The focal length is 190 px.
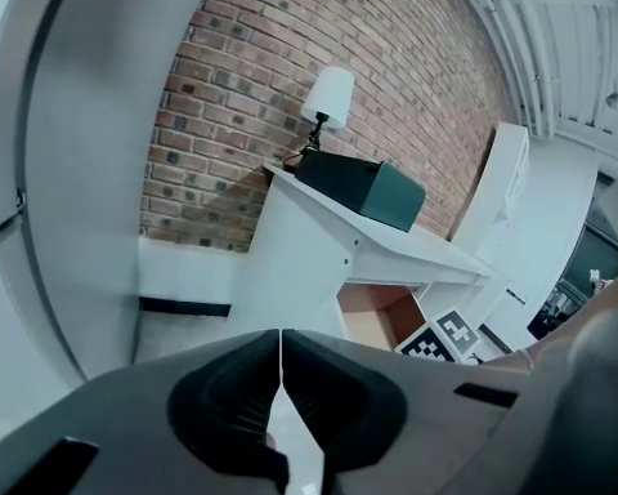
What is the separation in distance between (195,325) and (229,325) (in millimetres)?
166

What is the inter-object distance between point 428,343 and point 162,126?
32.68 inches

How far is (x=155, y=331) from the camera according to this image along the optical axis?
659mm

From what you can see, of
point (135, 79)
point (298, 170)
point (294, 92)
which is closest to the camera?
point (135, 79)

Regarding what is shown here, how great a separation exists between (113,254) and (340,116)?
77.3cm

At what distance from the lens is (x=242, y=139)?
2.002 ft

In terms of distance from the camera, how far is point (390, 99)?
785 mm

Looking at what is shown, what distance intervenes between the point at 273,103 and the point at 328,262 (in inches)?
24.31

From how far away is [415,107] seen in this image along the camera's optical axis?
0.868m

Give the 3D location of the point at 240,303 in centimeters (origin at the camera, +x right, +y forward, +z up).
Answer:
(-28.6, 77.7, -24.2)

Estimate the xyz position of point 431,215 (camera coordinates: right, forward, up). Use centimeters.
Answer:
(98.4, 144.3, 23.5)

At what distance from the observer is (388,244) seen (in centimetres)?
24.2

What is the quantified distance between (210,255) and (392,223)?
0.686m

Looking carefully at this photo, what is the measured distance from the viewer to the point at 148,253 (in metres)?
0.593

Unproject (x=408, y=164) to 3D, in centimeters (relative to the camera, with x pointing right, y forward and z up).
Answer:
(60.0, 104.9, 47.7)

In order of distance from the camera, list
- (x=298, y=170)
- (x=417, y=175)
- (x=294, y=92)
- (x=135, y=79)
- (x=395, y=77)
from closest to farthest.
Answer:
(x=135, y=79)
(x=298, y=170)
(x=294, y=92)
(x=395, y=77)
(x=417, y=175)

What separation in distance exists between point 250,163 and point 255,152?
44 mm

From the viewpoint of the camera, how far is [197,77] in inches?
17.02

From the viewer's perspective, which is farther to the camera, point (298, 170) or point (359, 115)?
point (359, 115)

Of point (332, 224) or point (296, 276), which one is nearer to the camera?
point (332, 224)

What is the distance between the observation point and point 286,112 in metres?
0.628

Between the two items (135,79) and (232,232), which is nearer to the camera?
(135,79)

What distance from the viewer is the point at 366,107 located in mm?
754
